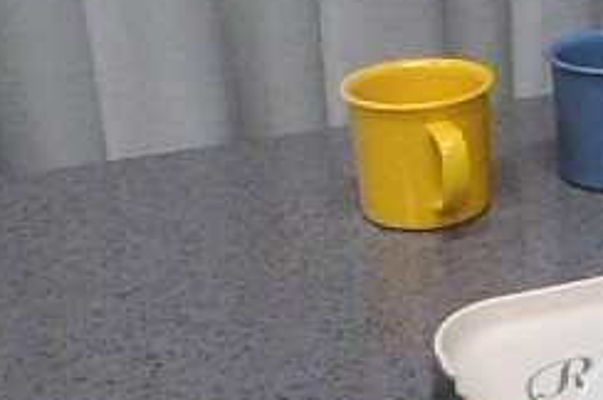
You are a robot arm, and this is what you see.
The physical width of the yellow mug comes out to 3in.
Measured from the camera, the yellow mug is 23in away.
